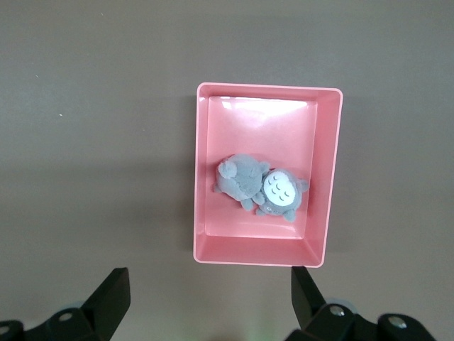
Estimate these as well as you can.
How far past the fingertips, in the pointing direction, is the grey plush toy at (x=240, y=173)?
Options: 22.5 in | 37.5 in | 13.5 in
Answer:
13.5 in
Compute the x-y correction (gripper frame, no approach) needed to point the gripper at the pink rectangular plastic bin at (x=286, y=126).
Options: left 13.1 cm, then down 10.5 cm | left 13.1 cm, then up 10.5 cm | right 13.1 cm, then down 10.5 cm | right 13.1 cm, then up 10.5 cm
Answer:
right 13.1 cm, then up 10.5 cm
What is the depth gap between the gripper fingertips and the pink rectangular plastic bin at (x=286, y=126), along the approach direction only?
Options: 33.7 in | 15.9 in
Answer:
15.9 in
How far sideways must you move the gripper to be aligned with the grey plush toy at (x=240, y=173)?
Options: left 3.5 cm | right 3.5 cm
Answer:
right 3.5 cm
